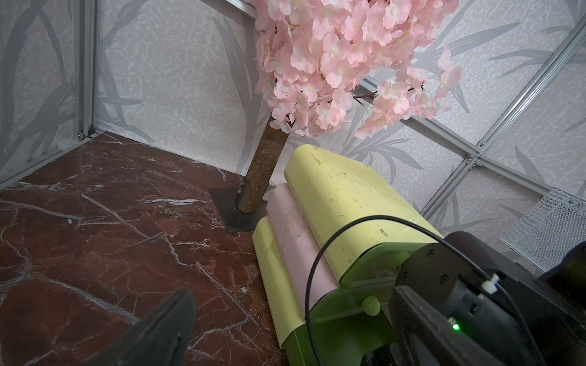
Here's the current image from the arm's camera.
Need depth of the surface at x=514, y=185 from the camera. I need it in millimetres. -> Around 684mm.
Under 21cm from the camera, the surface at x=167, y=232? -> No.
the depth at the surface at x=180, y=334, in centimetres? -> 8.5cm or so.
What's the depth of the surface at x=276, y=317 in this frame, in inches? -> Roughly 11.7in.
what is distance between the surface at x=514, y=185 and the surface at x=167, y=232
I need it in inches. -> It's about 40.2in.
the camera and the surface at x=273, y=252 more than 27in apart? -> No.
